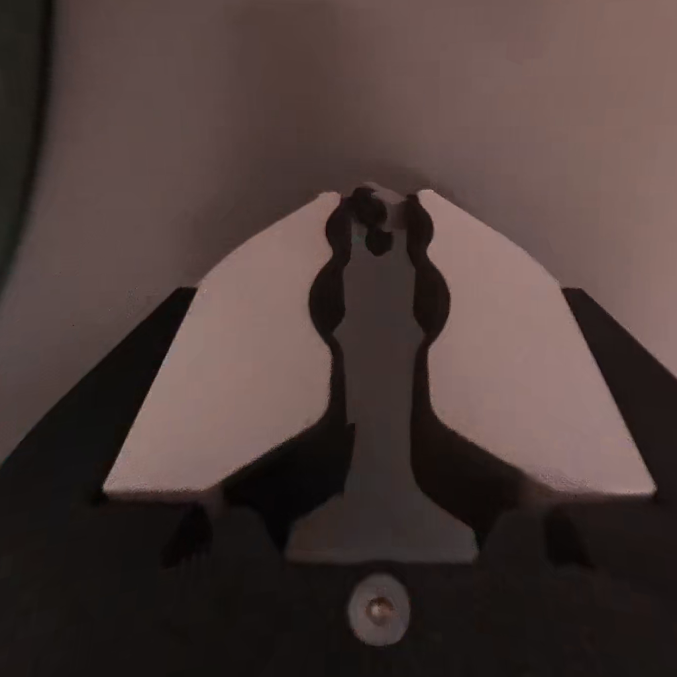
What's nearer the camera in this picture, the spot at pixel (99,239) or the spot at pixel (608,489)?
spot at pixel (608,489)
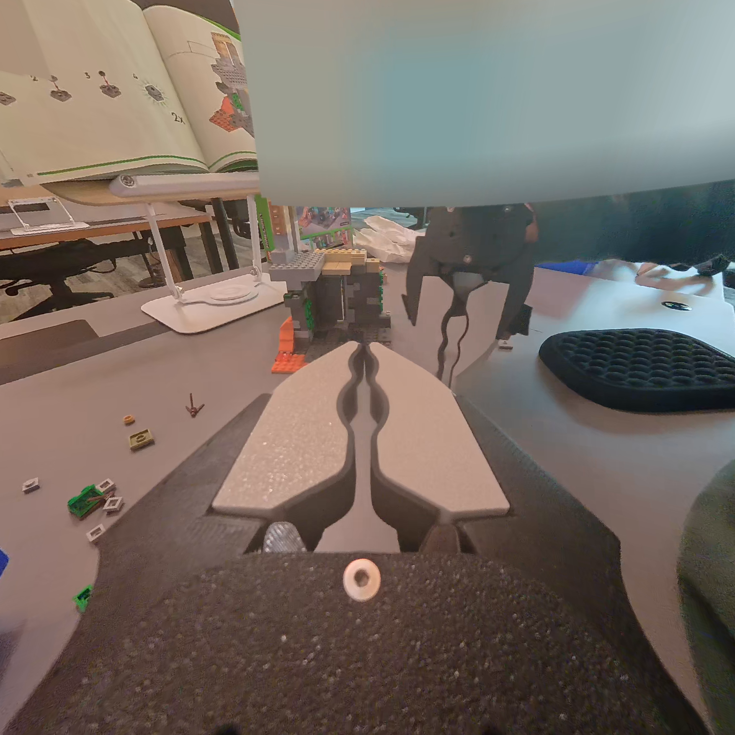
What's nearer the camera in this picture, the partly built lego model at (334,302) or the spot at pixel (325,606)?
spot at pixel (325,606)
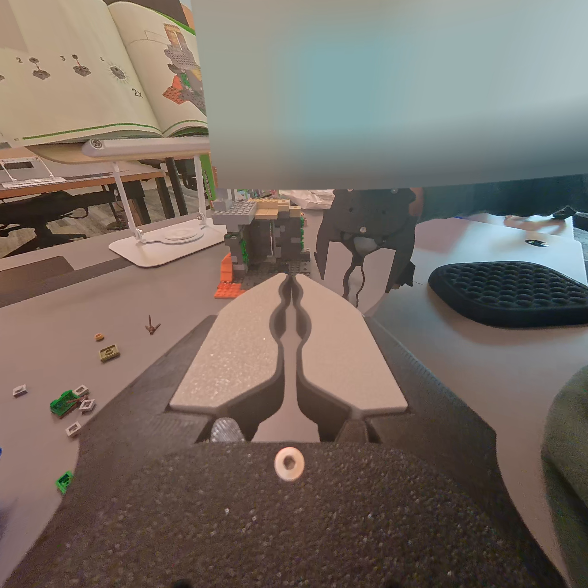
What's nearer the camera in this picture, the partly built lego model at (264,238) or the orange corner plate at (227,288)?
orange corner plate
